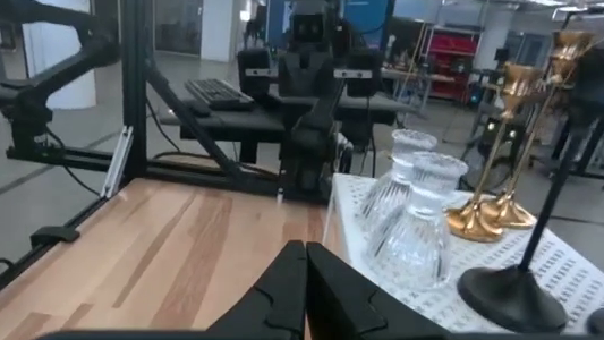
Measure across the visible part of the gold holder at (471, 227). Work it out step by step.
True span ~ 16.2 cm
Opposite edges: (470, 240), (514, 65)
Apparent span = sqrt((514 - 470)**2 + (240 - 65)**2) = 180 px
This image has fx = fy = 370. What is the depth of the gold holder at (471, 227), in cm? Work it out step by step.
Distance from the camera = focal length * true span / apparent span = 370 * 16.2 / 180 = 33.3 cm
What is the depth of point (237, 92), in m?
1.238
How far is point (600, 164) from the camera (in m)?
4.170
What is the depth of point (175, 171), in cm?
78.4
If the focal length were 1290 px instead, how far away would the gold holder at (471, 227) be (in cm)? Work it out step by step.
Distance from the camera = focal length * true span / apparent span = 1290 * 16.2 / 180 = 116.1 cm
